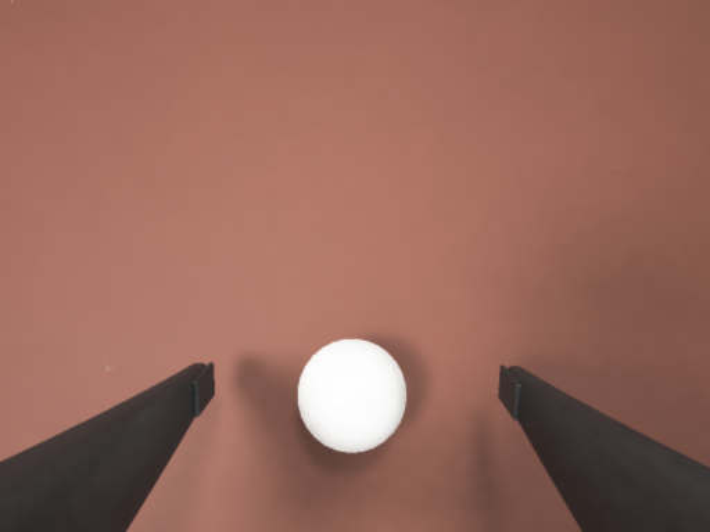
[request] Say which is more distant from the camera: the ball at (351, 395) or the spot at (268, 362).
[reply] The spot at (268, 362)
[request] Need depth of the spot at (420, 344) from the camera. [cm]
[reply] 19.2 cm
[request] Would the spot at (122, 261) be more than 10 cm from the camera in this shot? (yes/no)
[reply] Yes
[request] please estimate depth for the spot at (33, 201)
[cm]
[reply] 19.3 cm
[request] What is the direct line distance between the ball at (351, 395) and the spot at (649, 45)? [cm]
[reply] 25.7 cm
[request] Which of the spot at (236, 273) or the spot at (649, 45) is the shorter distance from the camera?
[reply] The spot at (236, 273)
